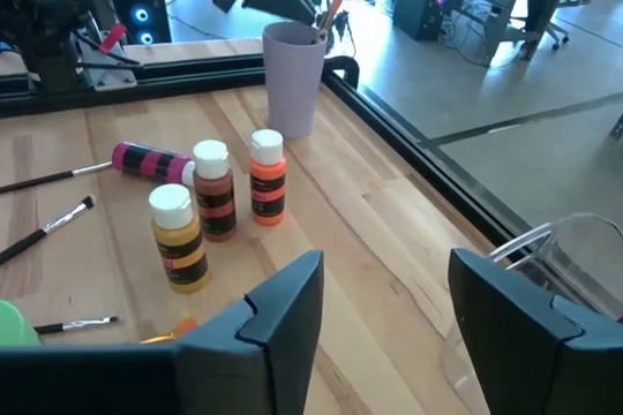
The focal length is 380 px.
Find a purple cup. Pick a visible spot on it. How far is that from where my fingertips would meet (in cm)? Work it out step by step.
Where the fingertips would meet: pixel (395, 267), depth ≈ 10.9 cm
Purple cup: pixel (293, 57), depth ≈ 43.4 cm
Forward = object depth − fingertip depth = 43.4 − 10.9 = 32.5 cm
Right of the fingertips ≈ -8.7 cm
Down from the fingertips ≈ -18.9 cm
Distance = √(forward² + right² + down²) = √(32.5² + (-8.7)² + (-18.9)²) = 38.6 cm
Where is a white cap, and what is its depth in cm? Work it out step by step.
Location: (170, 201)
Edges: (167, 185), (175, 228)
Span in the image = √((175 − 167)² + (228 − 185)²) = 44 px
Actual span ≈ 3.2 cm
Distance from the camera = focal length × actual span ÷ span in the image = 380 × 3.2 ÷ 44 = 27.6 cm
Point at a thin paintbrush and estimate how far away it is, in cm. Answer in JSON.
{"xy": [96, 167], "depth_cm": 40.7}
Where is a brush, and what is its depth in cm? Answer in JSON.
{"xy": [29, 241], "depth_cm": 32.8}
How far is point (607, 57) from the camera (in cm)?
378.7
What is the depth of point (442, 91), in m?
2.689
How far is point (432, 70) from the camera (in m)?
2.916
